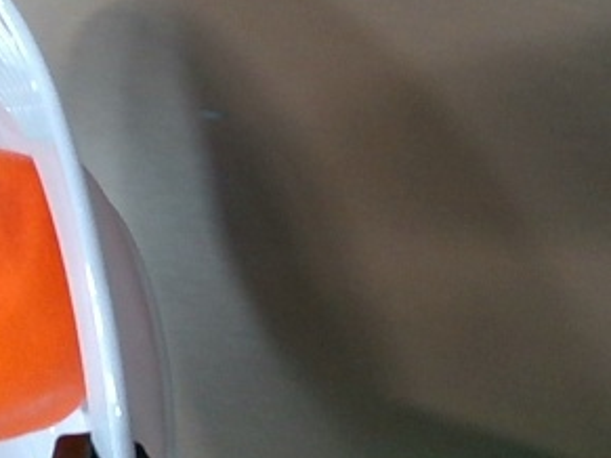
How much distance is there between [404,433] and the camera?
0.607 feet

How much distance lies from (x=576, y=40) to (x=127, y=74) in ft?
0.539

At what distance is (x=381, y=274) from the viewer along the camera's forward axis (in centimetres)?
17.5

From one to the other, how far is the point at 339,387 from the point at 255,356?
0.126 feet

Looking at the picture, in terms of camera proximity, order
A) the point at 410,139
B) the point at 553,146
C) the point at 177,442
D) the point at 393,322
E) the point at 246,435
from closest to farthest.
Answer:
the point at 553,146 → the point at 410,139 → the point at 393,322 → the point at 246,435 → the point at 177,442

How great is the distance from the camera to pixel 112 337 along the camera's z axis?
13.5cm

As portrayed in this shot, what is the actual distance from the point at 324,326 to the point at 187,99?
73 mm

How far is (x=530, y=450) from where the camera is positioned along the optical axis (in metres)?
0.154

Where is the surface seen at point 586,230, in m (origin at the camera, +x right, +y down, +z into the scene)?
(0.041, 0.000, 0.129)

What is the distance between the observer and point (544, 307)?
14.1 cm

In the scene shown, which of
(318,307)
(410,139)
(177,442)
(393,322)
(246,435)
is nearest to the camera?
(410,139)

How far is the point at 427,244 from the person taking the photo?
160mm

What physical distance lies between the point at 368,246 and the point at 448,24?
0.054m

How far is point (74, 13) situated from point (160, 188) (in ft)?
0.245

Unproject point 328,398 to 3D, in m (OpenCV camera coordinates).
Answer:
(0.005, 0.041, 0.207)

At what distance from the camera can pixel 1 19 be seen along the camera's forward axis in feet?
0.566

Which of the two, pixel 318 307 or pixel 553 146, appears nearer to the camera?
pixel 553 146

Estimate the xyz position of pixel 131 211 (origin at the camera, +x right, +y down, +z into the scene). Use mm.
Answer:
(-62, -6, 283)

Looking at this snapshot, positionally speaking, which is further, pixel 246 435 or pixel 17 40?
pixel 246 435

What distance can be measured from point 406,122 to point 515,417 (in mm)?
56

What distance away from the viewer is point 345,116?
168 millimetres

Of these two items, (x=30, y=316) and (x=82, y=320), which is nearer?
(x=82, y=320)

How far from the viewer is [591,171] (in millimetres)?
126
